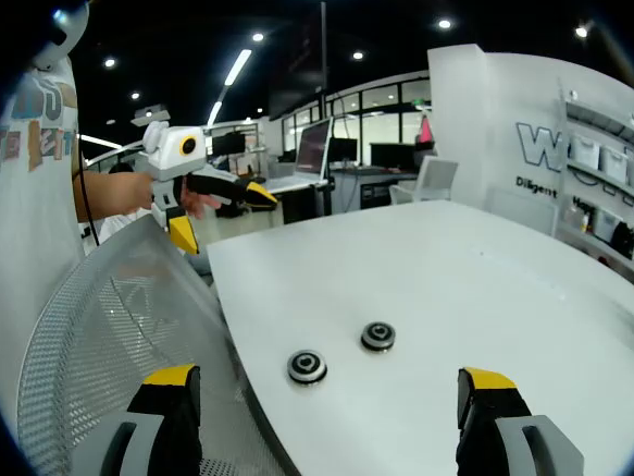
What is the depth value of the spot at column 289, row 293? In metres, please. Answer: about 0.38 m
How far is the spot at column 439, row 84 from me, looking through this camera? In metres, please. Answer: about 1.82 m
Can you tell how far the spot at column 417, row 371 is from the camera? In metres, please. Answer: about 0.21 m
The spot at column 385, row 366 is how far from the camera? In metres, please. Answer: about 0.23 m
